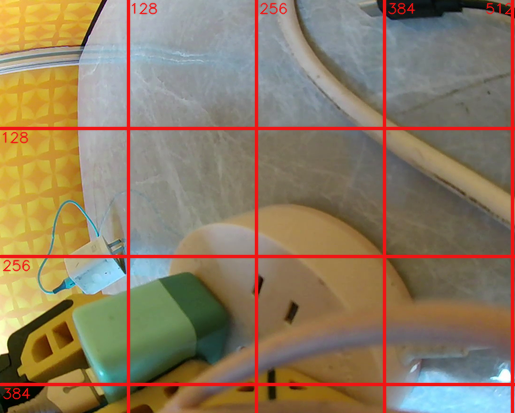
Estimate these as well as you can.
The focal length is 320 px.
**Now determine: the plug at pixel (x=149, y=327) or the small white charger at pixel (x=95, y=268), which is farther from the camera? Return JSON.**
{"answer": "small white charger"}

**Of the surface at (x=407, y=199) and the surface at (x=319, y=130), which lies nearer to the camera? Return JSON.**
{"answer": "surface at (x=407, y=199)"}

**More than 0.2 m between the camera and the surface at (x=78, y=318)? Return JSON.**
{"answer": false}

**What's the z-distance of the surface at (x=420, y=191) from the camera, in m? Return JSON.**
{"answer_m": 0.079}

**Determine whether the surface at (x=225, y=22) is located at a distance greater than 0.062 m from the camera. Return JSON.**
{"answer": true}

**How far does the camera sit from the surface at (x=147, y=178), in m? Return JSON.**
{"answer_m": 0.233}

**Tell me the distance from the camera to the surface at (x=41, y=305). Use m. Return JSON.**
{"answer_m": 0.516}

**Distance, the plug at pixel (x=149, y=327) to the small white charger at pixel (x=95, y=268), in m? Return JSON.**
{"answer_m": 0.272}

